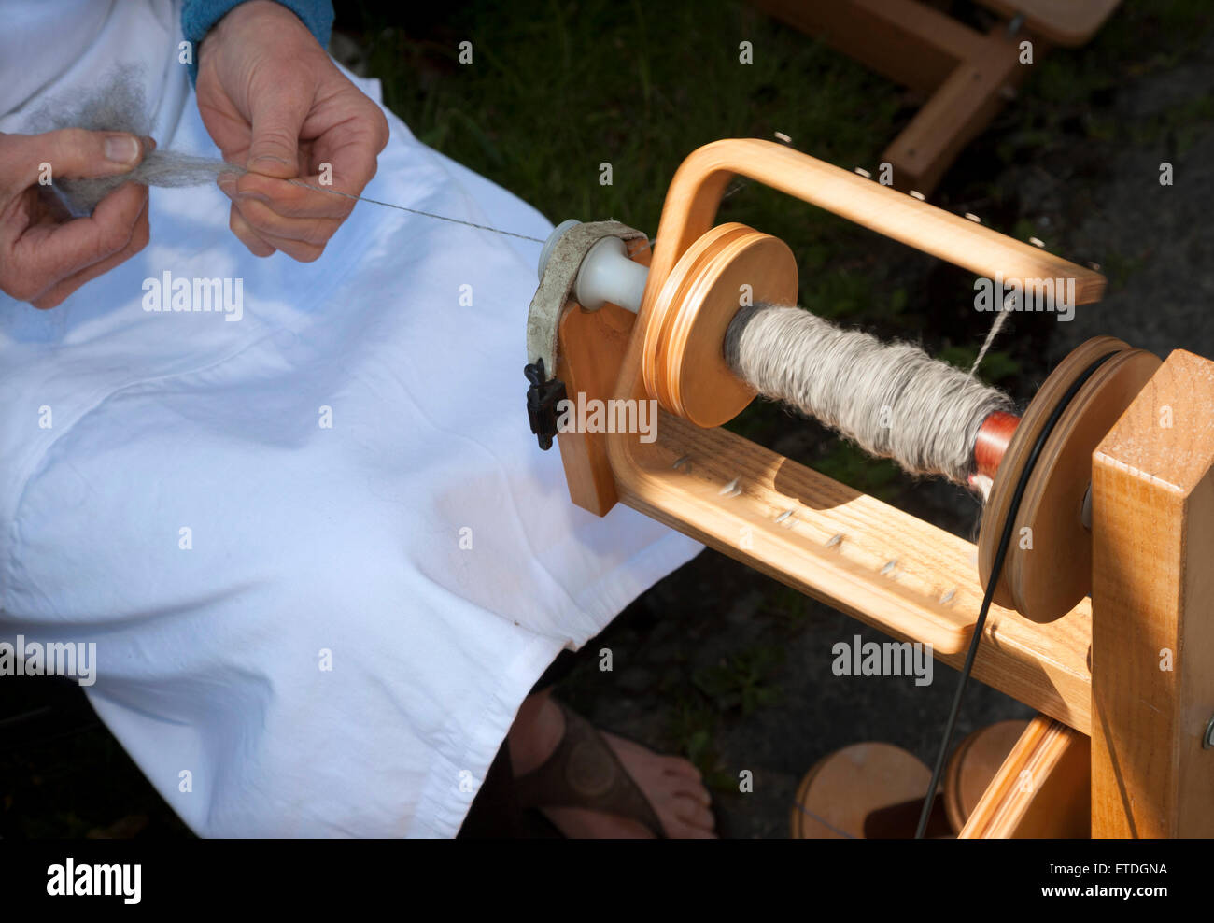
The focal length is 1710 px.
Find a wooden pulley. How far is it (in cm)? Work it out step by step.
Position in the image: (1056, 480)
Edge pixels: (1015, 608), (1105, 336)
Span in pixels = √((1105 - 1015)² + (608 - 336)²) = 287 px
Real span ≈ 9.6 cm
Depth = focal length · real span / span in pixels = 1710 · 9.6 / 287 = 57.2 cm
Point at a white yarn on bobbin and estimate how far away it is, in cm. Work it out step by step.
Position in the image: (866, 388)
Edge pixels: (729, 329), (975, 436)
Span in pixels = √((975 - 729)² + (436 - 329)²) = 268 px
Real span ≈ 9.9 cm
Depth = focal length · real span / span in pixels = 1710 · 9.9 / 268 = 63.2 cm
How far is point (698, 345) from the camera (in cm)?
64.0
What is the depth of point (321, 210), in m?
0.745
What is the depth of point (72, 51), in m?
0.775
